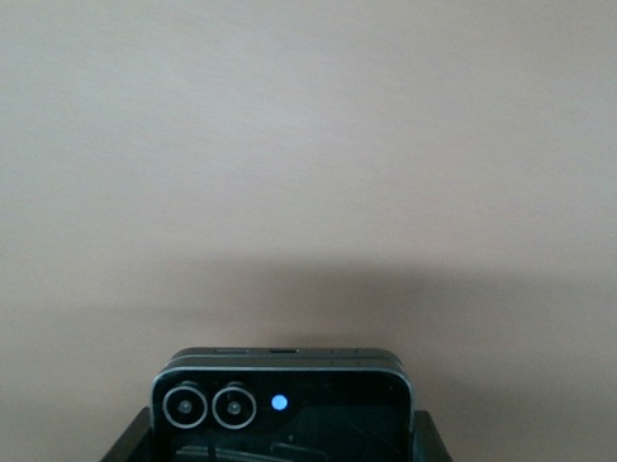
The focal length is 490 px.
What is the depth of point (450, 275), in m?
0.227
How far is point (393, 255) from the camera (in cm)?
22.5
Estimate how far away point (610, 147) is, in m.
0.221
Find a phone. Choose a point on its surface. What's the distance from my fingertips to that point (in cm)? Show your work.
Where the fingertips would meet: pixel (286, 427), depth ≈ 16.4 cm
Phone: pixel (283, 444), depth ≈ 13.9 cm
Forward = object depth − fingertip depth = 13.9 − 16.4 = -2.5 cm
Right of the fingertips ≈ 0.1 cm
Down from the fingertips ≈ -0.5 cm
Straight-line distance = √(forward² + right² + down²) = √((-2.5)² + 0.1² + (-0.5)²) = 2.6 cm
